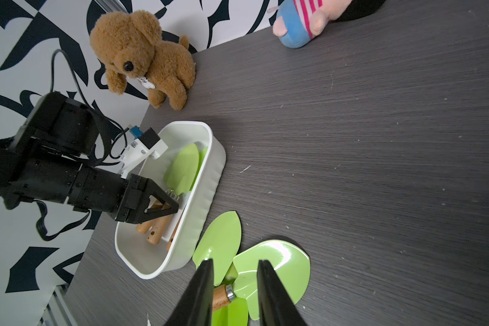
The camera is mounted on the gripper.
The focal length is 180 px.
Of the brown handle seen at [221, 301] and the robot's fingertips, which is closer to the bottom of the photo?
the brown handle seen at [221, 301]
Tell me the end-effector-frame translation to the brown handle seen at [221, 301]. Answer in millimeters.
left 22 / down 162 / forward 73
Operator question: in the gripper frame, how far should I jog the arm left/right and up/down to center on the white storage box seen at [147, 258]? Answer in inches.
left 6.2 / down 7.3
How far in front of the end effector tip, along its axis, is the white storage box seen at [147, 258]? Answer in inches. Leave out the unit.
5.8
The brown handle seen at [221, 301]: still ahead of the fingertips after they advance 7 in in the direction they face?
nope
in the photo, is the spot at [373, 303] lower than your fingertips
yep
